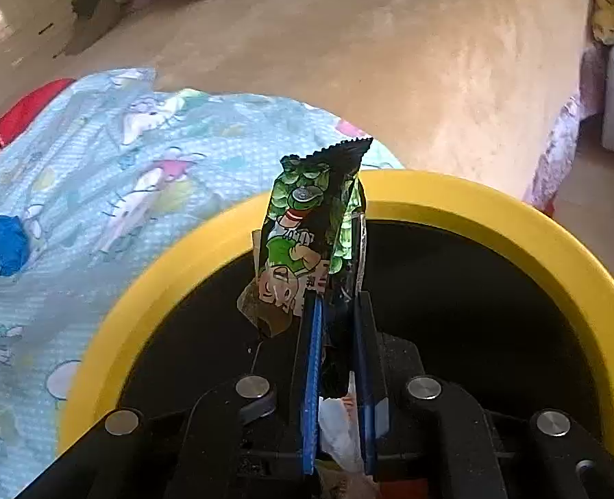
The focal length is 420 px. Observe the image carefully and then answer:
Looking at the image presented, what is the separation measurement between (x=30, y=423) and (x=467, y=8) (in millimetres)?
570

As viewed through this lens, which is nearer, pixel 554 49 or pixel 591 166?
pixel 554 49

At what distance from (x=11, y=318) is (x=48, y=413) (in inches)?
4.71

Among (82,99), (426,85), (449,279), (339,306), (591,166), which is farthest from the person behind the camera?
(591,166)

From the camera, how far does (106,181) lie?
358 millimetres

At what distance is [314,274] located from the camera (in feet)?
0.396

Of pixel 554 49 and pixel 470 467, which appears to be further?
pixel 554 49

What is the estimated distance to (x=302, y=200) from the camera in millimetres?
134

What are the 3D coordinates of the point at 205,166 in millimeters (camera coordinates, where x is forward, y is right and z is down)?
(315, -79, -62)

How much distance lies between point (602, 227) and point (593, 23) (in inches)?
14.53

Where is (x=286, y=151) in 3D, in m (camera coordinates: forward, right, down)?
(0.319, -0.017, -0.075)

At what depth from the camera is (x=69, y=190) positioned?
15.00 inches

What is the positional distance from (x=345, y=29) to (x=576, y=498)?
0.494 m

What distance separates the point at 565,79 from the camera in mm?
536

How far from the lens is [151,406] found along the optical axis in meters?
0.205

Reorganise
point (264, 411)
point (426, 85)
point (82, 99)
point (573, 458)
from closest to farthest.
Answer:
1. point (573, 458)
2. point (264, 411)
3. point (426, 85)
4. point (82, 99)

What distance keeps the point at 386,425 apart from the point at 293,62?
1.422 ft

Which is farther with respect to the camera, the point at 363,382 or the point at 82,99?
the point at 82,99

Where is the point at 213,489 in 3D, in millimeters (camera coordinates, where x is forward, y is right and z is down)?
(57, -15, 38)

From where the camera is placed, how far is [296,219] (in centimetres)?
13.3

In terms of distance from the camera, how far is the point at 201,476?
0.195 feet

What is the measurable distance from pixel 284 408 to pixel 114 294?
8.72 inches

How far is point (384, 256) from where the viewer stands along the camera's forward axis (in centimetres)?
21.4
